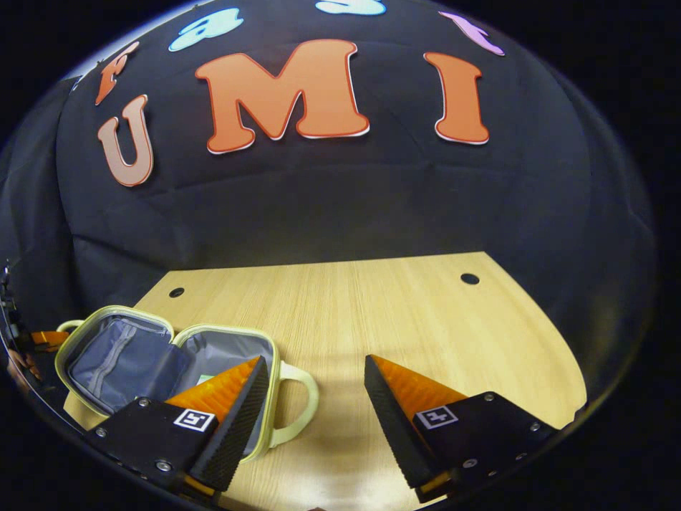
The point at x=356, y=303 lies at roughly 49 centimetres from the camera.
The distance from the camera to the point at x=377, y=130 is 41 centimetres.
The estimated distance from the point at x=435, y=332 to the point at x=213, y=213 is 61 centimetres.
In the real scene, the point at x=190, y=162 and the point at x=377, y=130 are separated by 44 centimetres, point to point.
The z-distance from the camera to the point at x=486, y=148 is 42 centimetres.
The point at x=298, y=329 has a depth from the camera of 43 centimetres.
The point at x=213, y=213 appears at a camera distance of 52 centimetres.
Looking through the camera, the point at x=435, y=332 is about 40 centimetres away.
